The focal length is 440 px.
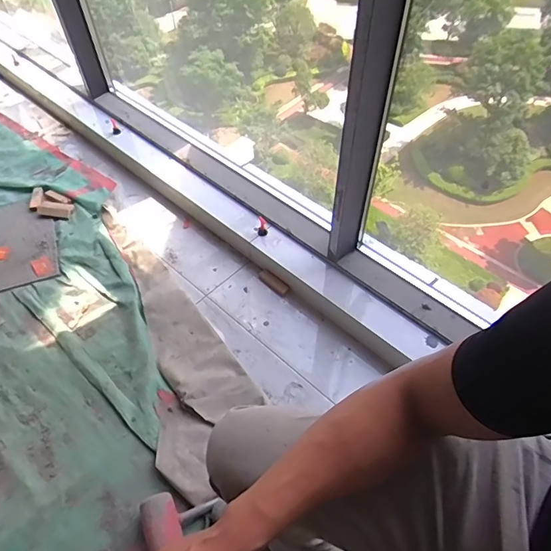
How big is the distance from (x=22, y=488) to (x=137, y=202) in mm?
959

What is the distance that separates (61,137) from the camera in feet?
6.088

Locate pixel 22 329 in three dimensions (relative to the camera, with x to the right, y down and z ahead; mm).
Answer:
(-737, 158, 1268)

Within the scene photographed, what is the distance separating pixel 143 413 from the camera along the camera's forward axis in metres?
1.103

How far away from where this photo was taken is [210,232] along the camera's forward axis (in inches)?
58.93

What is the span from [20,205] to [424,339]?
1.456m

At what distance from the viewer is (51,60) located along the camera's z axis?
2002 mm

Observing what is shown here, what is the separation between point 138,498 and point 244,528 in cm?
67.0

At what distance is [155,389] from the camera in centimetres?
113.7

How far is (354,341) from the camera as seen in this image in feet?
4.102

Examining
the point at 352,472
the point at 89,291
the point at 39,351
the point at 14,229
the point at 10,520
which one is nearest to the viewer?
the point at 352,472

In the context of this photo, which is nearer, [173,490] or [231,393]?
[173,490]

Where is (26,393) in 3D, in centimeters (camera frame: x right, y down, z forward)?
(-65.8, 31.1, 114.5)

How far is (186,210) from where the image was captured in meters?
1.527

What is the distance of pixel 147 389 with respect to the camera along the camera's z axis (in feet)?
3.730

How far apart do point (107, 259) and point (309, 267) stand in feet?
2.146

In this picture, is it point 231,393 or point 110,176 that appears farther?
point 110,176

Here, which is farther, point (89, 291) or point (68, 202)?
point (68, 202)

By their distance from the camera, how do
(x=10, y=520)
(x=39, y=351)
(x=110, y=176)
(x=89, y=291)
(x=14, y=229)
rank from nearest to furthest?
(x=10, y=520), (x=39, y=351), (x=89, y=291), (x=14, y=229), (x=110, y=176)

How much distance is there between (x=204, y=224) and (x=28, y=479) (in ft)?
2.906

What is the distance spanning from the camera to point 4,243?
1466 millimetres

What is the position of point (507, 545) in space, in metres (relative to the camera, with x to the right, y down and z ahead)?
(0.252, 0.293, 0.471)

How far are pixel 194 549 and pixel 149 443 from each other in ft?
2.187
